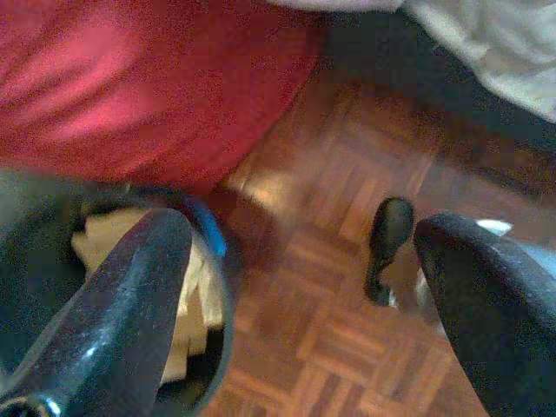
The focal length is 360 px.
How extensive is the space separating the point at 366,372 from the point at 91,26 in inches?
26.83

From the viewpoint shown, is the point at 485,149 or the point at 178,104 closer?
the point at 178,104

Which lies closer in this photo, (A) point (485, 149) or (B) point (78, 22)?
(B) point (78, 22)

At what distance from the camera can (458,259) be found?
80 millimetres

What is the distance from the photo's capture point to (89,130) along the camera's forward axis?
301mm

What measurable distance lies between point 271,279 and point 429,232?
0.598m

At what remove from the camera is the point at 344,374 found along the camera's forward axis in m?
0.669

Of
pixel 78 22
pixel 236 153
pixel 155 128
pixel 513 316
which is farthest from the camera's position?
pixel 236 153

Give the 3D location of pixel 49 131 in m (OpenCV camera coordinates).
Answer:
(-0.180, -0.061, 0.268)

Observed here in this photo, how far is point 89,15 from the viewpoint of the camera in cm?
22.9

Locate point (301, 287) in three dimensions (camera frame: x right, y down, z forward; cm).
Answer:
(4.4, 15.1, 66.9)

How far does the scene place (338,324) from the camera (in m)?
0.664

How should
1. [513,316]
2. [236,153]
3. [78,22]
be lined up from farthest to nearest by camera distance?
[236,153]
[78,22]
[513,316]

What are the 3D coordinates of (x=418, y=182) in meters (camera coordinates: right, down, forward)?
(0.257, -0.051, 0.636)

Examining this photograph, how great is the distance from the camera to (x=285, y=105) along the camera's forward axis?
1.962 feet

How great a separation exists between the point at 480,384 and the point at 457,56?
428mm

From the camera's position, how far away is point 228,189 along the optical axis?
0.674 metres

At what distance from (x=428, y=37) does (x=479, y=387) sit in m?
0.422

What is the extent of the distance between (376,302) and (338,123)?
0.340m

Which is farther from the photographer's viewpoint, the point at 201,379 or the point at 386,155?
the point at 386,155

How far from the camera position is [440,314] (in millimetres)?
89

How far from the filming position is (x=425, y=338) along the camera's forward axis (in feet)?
2.121

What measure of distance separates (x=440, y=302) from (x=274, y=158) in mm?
588
